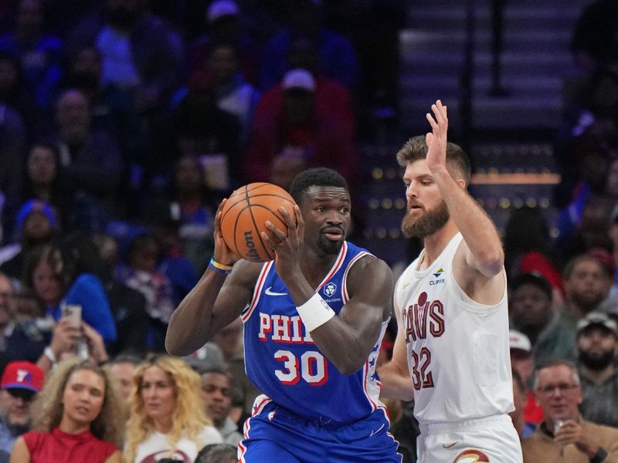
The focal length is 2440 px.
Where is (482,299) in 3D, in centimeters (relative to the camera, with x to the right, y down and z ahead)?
(75, 29, 1056)

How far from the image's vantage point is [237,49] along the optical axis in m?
24.5

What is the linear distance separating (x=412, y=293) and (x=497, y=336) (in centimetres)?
71

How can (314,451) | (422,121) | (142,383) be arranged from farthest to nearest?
(422,121) > (142,383) > (314,451)

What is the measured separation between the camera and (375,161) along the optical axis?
24.5m

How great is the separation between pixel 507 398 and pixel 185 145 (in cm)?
1229

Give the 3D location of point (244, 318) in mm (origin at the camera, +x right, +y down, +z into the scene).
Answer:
(-279, 375, 10562)

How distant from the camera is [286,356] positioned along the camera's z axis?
33.6 ft

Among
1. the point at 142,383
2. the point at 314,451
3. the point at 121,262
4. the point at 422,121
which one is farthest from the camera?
the point at 422,121

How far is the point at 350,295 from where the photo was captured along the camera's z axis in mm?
10367

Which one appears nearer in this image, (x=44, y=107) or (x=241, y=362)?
(x=241, y=362)

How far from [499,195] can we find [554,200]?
0.77 metres

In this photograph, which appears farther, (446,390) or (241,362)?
(241,362)

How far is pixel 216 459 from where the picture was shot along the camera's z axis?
12.7 metres

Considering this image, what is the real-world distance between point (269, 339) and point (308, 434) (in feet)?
1.42

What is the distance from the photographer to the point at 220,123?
74.2ft

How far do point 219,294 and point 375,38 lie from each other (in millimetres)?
14447

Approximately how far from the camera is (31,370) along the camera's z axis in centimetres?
1612

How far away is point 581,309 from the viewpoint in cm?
1792

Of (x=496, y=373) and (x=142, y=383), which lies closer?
(x=496, y=373)

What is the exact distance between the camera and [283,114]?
22000mm

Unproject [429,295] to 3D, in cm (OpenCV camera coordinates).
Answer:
(54, 28, 1086)

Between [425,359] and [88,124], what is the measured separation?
39.3ft
